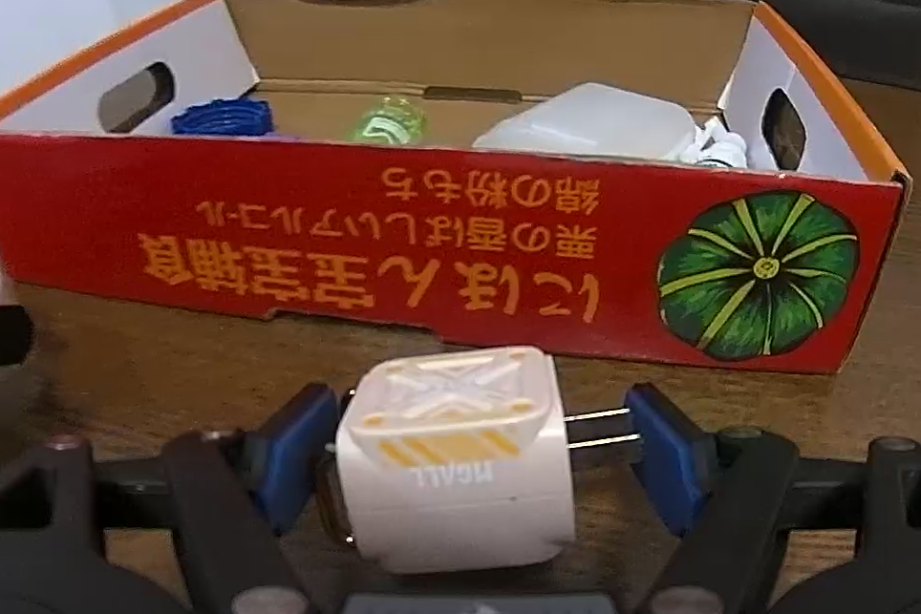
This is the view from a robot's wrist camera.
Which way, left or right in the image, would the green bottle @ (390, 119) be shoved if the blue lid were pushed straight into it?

right

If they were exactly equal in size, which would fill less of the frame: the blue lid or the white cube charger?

the blue lid

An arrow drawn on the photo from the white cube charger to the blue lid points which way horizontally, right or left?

left

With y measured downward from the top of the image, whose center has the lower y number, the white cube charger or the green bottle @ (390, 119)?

the green bottle

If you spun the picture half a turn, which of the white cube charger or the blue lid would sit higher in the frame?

the white cube charger

